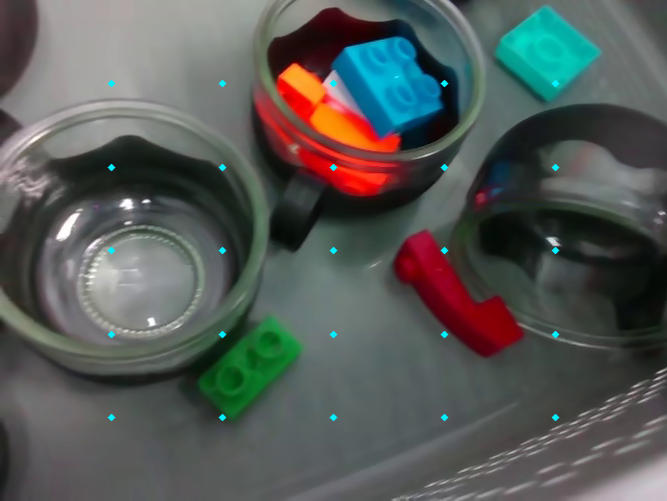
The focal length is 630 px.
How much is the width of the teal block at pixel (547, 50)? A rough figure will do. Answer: approximately 3 cm
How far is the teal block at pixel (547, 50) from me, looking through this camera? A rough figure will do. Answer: approximately 27 cm
